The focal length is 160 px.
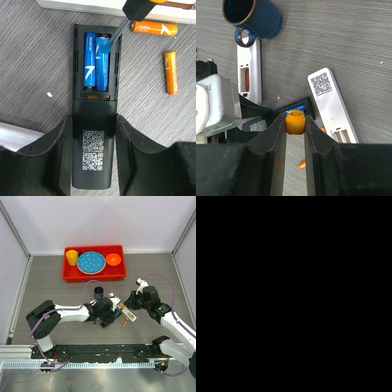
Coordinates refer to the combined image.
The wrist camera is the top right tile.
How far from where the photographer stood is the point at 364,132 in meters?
0.22

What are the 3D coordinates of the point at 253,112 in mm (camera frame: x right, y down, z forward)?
(-64, 24, 255)

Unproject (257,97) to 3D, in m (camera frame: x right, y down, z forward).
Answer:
(-0.066, 0.000, 0.293)

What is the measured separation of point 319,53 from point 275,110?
0.12 metres

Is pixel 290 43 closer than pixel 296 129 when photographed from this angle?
No

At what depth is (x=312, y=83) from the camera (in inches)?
9.37

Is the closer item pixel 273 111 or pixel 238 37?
pixel 238 37

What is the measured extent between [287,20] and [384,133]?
0.784 ft

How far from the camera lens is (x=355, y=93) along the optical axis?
0.23 metres

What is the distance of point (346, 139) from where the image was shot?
22.0cm

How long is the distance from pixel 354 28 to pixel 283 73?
134mm

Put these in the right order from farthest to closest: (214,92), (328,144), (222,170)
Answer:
(214,92), (328,144), (222,170)

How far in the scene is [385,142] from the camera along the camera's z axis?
21.2 centimetres

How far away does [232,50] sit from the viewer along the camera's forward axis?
0.34 metres

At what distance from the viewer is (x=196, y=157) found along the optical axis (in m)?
0.03

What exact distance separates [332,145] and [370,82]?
0.569 ft

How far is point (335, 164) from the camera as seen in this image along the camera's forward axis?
0.04 meters
